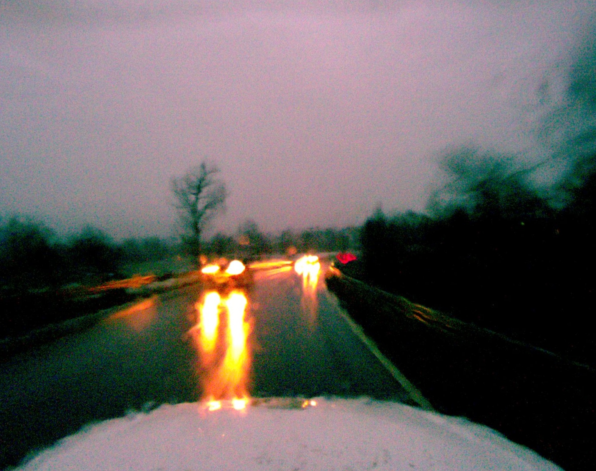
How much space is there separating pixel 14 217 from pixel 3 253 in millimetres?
1861

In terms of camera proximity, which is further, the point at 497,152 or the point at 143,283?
the point at 143,283

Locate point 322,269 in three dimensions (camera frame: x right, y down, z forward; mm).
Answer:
(1477, 2336, 25363)

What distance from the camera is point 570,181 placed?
702cm

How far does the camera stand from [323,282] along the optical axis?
22.4 m

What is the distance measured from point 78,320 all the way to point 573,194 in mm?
11158

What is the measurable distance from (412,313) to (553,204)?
3.75 metres

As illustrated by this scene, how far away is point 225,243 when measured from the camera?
48.9 m

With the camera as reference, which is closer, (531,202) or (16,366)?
(16,366)

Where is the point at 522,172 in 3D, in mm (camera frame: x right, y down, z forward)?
(6176, -1707, 11090)

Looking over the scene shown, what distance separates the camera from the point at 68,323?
8549mm

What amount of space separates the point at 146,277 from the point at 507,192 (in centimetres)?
1278

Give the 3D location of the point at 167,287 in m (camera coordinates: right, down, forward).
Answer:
(-6.59, 2.57, 18.45)

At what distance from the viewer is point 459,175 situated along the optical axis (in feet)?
39.8

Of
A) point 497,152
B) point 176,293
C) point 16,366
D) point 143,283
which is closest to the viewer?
point 16,366

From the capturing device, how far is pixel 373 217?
128ft

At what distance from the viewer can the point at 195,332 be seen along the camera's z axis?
25.2 feet

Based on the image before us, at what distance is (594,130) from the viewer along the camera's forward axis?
762 cm

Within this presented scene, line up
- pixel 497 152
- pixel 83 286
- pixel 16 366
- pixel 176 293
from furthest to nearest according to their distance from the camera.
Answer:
pixel 176 293 > pixel 497 152 > pixel 83 286 > pixel 16 366

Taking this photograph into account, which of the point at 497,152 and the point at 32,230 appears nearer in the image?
the point at 497,152

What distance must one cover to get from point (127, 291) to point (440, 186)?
11.9 m

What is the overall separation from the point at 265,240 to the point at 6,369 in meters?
58.7

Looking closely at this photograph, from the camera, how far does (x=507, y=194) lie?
986cm
